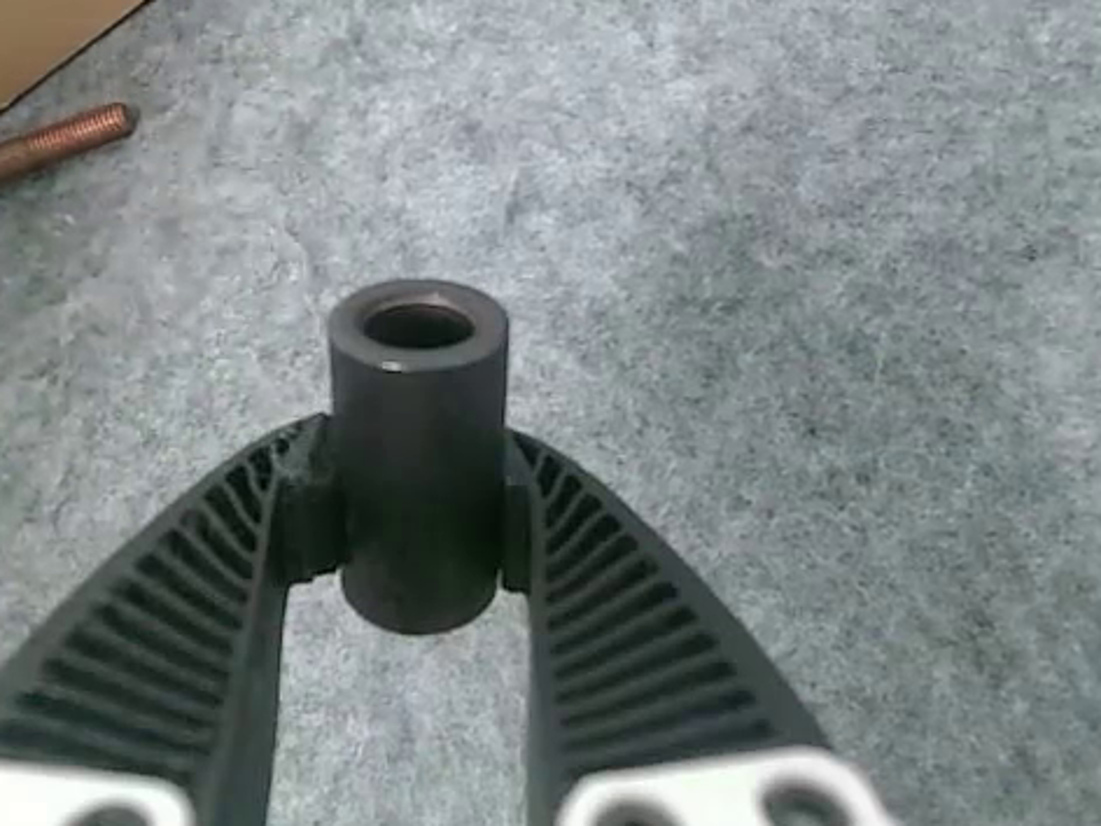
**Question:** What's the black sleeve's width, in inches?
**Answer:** approx. 0.8 inches

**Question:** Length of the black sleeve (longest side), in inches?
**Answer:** approx. 1.7 inches

